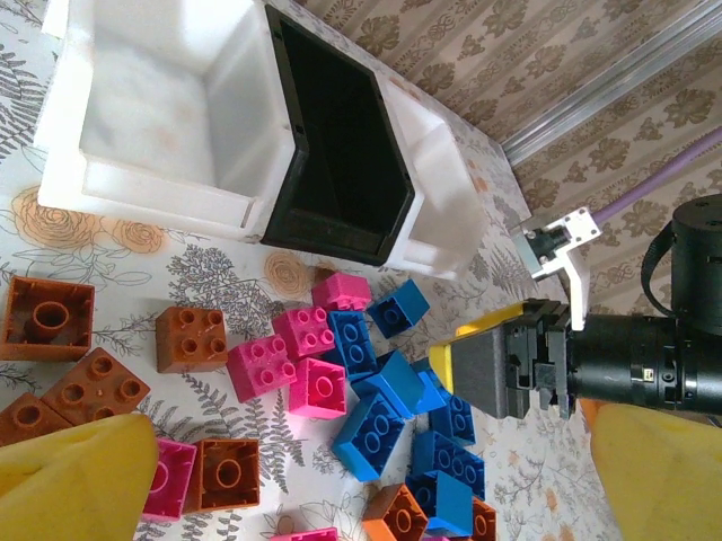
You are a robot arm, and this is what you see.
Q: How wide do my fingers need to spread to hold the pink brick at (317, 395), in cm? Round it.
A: Somewhere near 4 cm.
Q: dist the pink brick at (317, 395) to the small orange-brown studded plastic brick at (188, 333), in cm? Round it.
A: ~9 cm
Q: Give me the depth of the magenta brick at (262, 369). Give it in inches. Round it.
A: I'd say 10 in.
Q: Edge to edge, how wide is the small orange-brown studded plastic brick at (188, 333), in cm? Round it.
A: My estimate is 4 cm.
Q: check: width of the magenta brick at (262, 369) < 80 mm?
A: yes
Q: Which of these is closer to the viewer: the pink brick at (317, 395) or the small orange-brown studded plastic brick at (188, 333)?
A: The small orange-brown studded plastic brick is in front.
